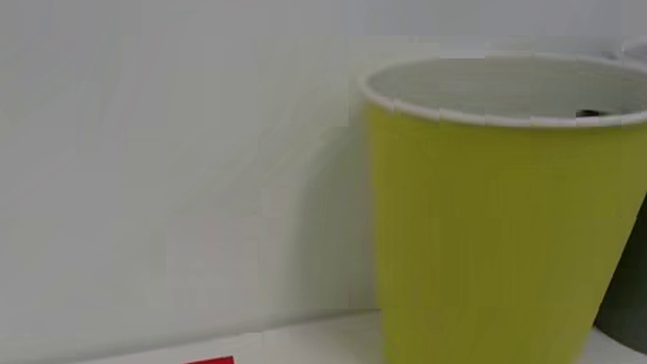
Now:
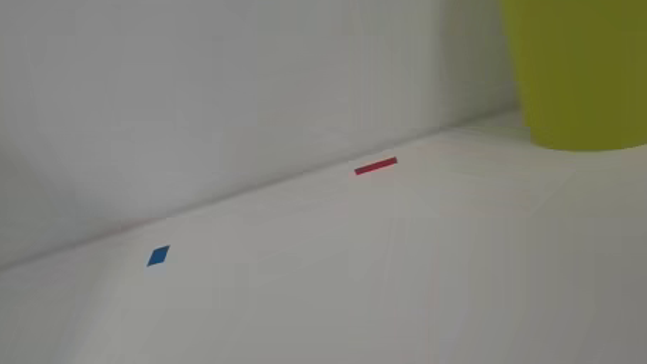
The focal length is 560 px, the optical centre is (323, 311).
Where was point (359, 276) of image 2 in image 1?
out of view
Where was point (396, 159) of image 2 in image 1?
[231, 358]
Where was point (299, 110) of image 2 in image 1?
[113, 285]
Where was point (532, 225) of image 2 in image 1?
out of view
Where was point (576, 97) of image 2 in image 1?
[441, 362]
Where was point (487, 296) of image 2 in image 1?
out of view
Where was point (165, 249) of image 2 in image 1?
out of view
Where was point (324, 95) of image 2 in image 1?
[149, 274]
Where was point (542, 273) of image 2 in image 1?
out of view
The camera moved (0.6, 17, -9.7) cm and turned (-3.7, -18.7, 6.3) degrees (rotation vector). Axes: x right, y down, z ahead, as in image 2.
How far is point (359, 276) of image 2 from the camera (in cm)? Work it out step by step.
Same point in image 1: out of view, so can't triangulate
Estimated depth: about 42.3 cm
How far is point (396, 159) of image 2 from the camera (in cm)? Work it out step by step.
Same point in image 1: (231, 358)
Lens distortion: small
Corrected for the turn = (231, 358) rotated by (3.7, 18.7, -6.3) degrees = (419, 321)
Disparity in y = 321 - 159 = 162 px
Pixels from centre = 321 - 311 = 10 px
Depth = (focal length * move down - pixels from centre * move ahead) / disparity = (560 * 17 - 10 * (-9.7)) / 162 = (9520 - (-97)) / 162 = 9617 / 162 = 59.4 cm
